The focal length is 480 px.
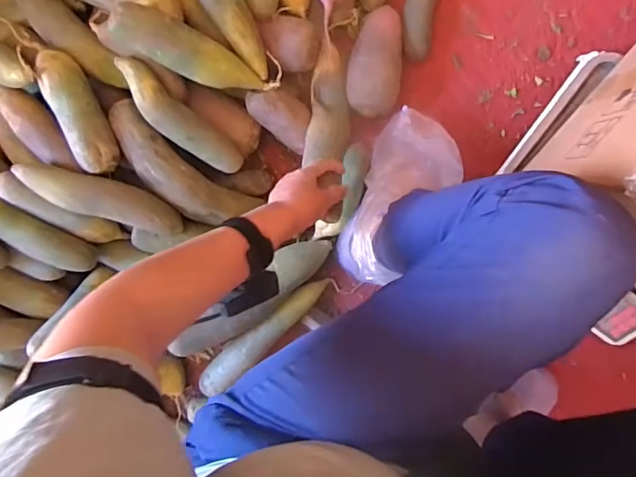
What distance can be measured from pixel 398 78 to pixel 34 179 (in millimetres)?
507

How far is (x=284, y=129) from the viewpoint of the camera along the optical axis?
2.323 ft

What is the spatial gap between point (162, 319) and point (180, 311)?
19mm

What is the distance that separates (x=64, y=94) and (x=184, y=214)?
211mm

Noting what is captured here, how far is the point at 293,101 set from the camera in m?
0.698

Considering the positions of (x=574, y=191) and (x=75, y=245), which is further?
(x=75, y=245)

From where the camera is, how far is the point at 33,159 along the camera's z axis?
0.662 m

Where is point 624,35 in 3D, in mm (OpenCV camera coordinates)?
(494, -329, 741)

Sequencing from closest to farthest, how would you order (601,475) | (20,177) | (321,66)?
(601,475) < (20,177) < (321,66)

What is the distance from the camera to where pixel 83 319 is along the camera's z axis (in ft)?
1.136

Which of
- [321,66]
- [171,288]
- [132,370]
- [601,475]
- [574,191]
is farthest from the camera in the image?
[321,66]

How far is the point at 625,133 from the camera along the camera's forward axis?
43.5 cm

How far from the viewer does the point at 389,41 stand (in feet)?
2.229

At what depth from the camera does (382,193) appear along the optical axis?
25.11 inches

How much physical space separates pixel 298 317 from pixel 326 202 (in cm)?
24.1

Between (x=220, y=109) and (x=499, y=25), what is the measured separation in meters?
0.461

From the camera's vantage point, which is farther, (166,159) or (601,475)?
(166,159)

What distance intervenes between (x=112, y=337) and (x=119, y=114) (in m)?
0.372

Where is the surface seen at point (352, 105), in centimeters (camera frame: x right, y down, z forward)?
(5.3, -20.5, 72.0)

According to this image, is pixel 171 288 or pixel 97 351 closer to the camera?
pixel 97 351

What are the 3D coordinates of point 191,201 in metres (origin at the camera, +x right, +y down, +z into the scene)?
(-0.175, -0.054, 0.668)

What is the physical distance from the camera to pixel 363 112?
27.86 inches

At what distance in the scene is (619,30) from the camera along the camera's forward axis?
2.428ft
